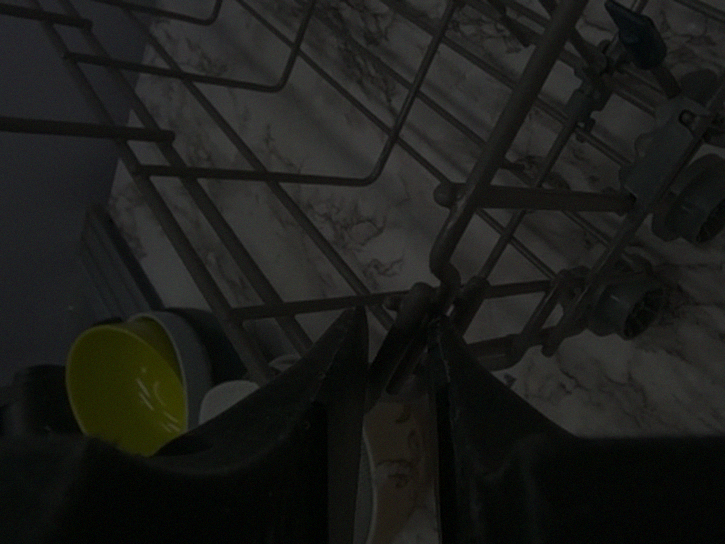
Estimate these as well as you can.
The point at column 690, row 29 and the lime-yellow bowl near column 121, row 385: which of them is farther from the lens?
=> The lime-yellow bowl near column 121, row 385
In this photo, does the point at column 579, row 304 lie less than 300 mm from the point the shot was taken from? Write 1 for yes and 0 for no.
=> 1
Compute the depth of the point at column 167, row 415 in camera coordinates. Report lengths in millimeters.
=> 470 mm
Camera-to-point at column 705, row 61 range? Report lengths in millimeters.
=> 231 mm
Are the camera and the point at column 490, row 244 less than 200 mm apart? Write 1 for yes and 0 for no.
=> 0
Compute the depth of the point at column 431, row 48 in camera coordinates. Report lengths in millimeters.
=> 328 mm
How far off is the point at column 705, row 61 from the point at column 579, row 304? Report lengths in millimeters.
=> 119 mm
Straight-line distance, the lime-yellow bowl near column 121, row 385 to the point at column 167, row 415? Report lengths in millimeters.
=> 39 mm
